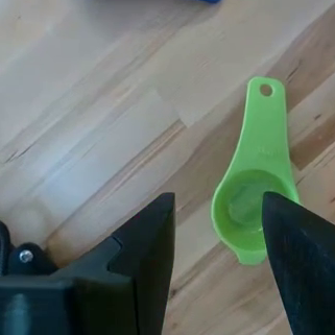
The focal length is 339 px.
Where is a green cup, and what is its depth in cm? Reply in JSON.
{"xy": [254, 185], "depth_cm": 26.9}
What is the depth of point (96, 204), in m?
0.281
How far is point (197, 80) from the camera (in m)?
0.279
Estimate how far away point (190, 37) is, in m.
0.277
